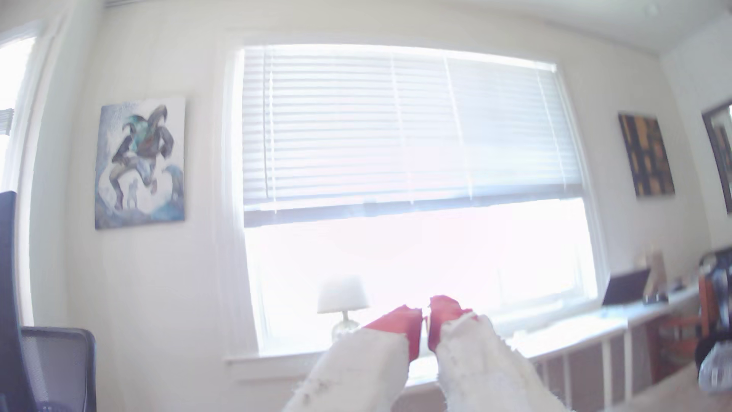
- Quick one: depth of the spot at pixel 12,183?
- ~1076 mm
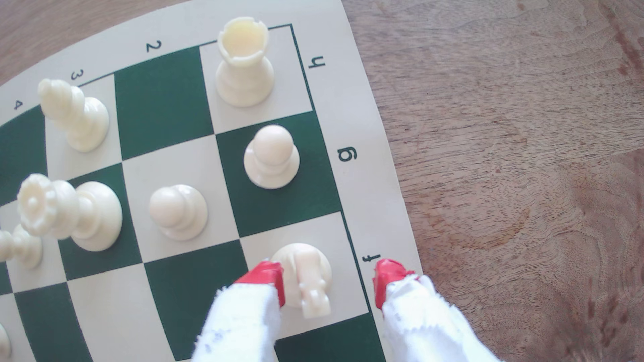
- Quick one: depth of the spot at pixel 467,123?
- ~163 mm
